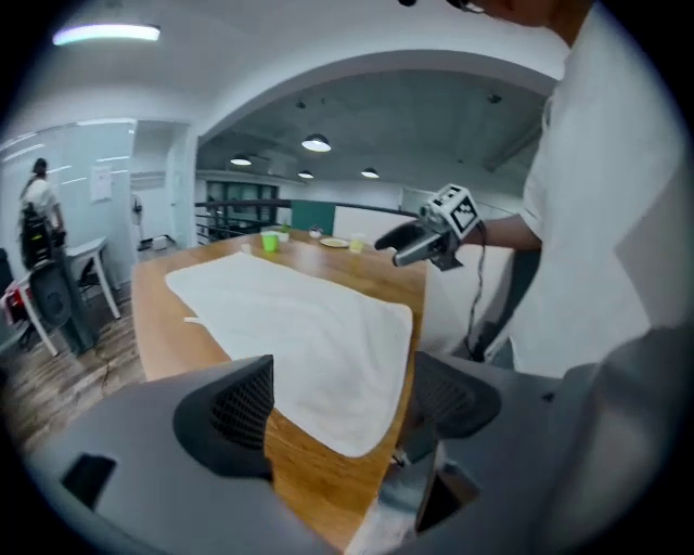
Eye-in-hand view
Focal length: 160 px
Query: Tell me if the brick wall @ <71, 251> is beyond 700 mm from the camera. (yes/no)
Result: not in this picture
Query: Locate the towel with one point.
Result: <293, 321>
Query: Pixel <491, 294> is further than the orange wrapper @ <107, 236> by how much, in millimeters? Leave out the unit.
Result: not in this picture
